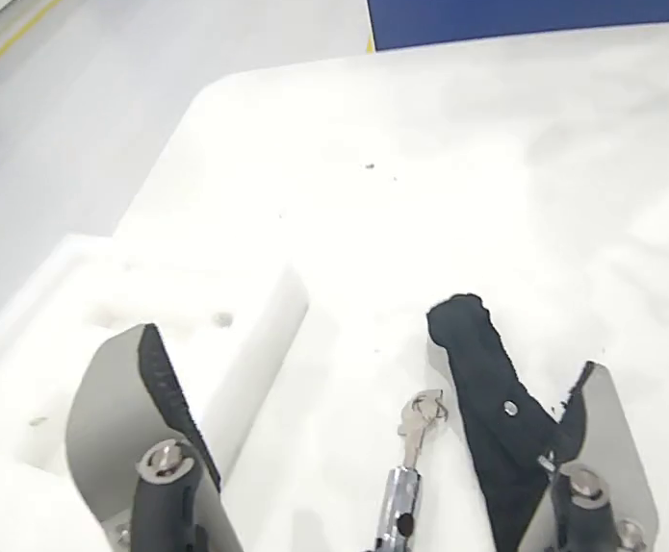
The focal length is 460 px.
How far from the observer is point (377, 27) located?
622mm

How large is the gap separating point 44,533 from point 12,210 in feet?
6.24

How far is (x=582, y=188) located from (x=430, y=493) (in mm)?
259

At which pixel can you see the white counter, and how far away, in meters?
[656, 175], 0.339 meters

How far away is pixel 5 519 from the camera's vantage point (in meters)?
0.24

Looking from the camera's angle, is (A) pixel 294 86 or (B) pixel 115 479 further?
(A) pixel 294 86

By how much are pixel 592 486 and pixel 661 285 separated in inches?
10.04

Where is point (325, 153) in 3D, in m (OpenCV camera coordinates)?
(-0.007, -0.113, 0.457)

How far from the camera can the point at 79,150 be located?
1.97 meters

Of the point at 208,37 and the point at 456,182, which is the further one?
the point at 208,37

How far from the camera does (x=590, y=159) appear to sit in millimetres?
368

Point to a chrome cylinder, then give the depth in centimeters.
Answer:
(398,514), 20.7 centimeters

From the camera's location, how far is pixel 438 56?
531 mm

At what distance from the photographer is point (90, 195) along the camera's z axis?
1.73 meters

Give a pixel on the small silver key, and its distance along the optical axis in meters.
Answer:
(419,428), 0.248 meters

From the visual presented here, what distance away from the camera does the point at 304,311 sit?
1.087ft

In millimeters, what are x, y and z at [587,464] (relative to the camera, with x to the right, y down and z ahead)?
(50, 37, 82)

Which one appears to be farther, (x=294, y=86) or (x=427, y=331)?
(x=294, y=86)

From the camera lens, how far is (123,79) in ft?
7.62

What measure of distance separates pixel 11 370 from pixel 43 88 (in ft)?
8.81
